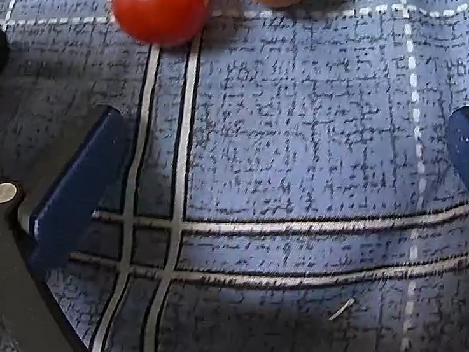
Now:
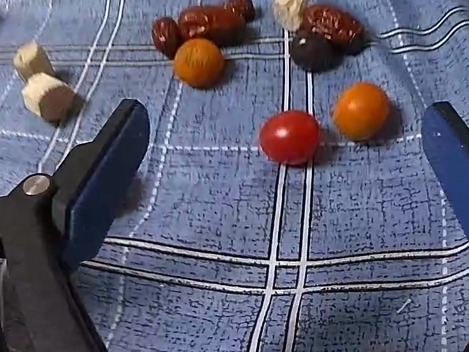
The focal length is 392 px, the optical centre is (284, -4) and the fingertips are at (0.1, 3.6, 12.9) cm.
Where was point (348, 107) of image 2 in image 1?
out of view
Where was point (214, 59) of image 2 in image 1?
out of view
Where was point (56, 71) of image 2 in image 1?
out of view
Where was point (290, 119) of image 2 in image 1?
out of view
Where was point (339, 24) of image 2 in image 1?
out of view
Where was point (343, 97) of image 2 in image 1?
out of view
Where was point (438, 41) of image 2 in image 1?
out of view
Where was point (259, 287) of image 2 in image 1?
[111, 257]
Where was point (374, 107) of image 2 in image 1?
out of view
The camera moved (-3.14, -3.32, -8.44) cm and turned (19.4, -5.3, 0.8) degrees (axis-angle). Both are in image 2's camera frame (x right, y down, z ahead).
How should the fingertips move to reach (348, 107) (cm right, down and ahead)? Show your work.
Same point in image 1: out of view, so can't triangulate
Depth by eye ≈ 19.7 cm
Right of the camera ≈ 3.3 cm
Down from the camera ≈ 5.8 cm
Offset = (right, down, depth) - fingertips = (3.3, 5.8, 19.7) - (0.1, 3.6, 12.9) = (3.2, 2.2, 6.8) cm
If I closed now, would that point be between the fingertips? no
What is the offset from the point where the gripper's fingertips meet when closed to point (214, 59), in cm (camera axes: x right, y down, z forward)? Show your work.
Same point in image 1: out of view, so can't triangulate
Depth by eye ≈ 24.4 cm
Right of the camera ≈ -4.5 cm
Down from the camera ≈ 4.0 cm
Offset = (right, down, depth) - fingertips = (-4.5, 4.0, 24.4) - (0.1, 3.6, 12.9) = (-4.6, 0.4, 11.5) cm
If I closed now, would that point be between the fingertips? no
